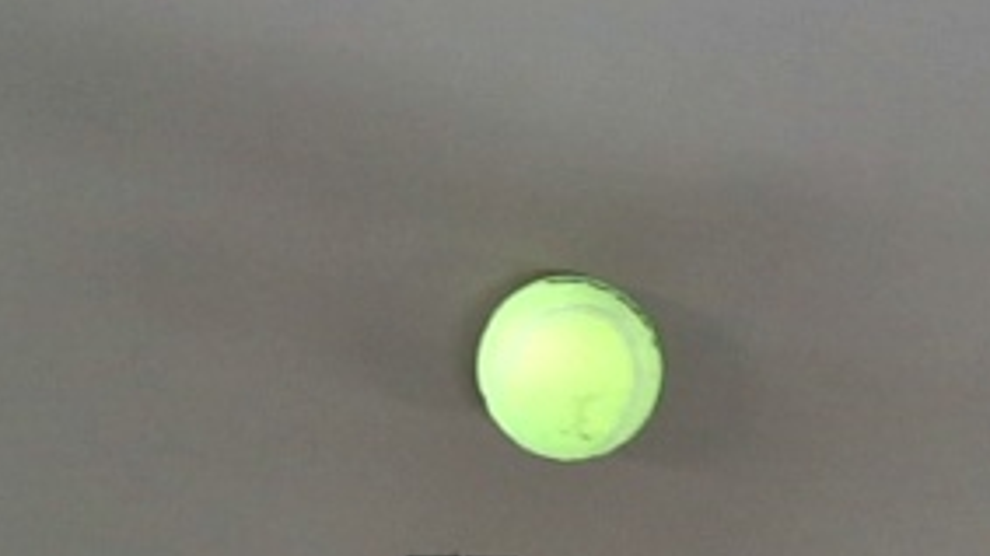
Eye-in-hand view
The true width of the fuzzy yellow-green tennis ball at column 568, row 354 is 64mm.
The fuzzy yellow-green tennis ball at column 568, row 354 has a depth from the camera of 463mm.
